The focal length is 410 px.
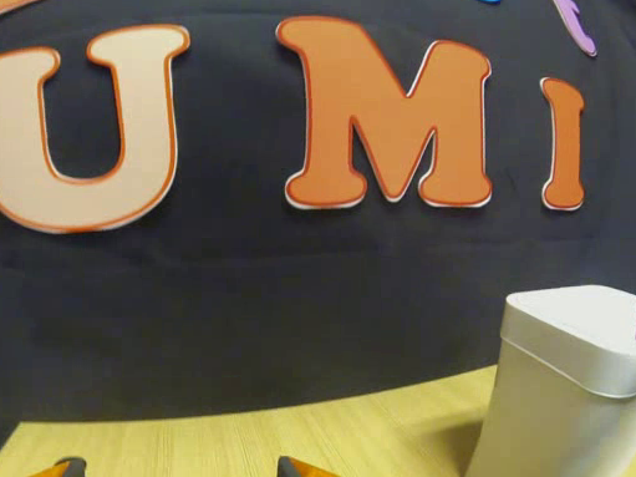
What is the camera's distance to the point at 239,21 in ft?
1.668

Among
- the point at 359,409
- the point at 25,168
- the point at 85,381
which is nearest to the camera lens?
the point at 25,168

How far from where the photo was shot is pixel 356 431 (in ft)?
2.066

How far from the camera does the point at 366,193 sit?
642mm

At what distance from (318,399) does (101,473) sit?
416mm

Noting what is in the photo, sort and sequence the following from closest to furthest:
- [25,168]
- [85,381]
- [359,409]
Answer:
[25,168]
[85,381]
[359,409]

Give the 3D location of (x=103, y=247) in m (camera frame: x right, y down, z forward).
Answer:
(-0.304, 0.008, 0.512)

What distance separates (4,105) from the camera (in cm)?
41.1

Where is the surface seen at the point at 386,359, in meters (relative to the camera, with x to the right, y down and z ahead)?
(0.142, 0.251, 0.728)

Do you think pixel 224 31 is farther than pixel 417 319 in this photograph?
No

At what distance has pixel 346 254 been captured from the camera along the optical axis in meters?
0.650

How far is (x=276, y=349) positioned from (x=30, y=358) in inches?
16.47

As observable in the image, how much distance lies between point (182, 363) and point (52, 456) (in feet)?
0.979

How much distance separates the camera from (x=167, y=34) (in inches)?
18.85

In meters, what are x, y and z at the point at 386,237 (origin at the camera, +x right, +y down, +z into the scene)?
(0.117, -0.005, 0.670)

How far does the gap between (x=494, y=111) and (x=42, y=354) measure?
3.189 feet

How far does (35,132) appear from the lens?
439 mm

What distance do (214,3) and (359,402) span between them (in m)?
0.817

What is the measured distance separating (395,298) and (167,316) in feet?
1.298

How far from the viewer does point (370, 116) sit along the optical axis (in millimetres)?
612

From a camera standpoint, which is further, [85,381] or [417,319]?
[417,319]

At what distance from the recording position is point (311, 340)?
660mm

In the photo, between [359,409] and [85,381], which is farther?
[359,409]
